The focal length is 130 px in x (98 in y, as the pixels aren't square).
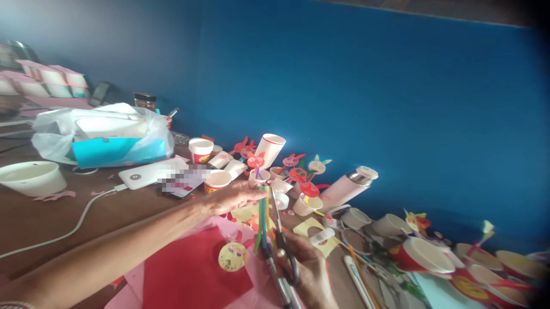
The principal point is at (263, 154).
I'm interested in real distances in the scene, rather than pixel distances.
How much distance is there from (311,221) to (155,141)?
1.839 ft

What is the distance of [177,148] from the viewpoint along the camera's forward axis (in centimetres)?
54.9

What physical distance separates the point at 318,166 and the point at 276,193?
0.225m

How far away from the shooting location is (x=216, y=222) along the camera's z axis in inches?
12.69

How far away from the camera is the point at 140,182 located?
1.108 ft

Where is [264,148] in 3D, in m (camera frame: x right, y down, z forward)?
(0.002, -0.023, 0.410)

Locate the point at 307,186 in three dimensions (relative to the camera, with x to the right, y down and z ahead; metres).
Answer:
(0.118, 0.114, 0.364)

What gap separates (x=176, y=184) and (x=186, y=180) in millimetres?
27

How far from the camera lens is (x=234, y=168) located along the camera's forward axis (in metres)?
0.440

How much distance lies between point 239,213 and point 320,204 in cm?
23.3

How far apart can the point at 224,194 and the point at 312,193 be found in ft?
0.797

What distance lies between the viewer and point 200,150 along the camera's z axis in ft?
1.484

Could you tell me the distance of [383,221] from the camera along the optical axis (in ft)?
1.420

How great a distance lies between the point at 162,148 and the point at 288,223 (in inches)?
18.97

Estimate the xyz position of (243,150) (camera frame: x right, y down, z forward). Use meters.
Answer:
(-0.071, -0.018, 0.485)

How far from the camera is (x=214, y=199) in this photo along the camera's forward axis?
0.217 meters

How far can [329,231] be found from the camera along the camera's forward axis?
305mm

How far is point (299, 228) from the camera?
368 millimetres
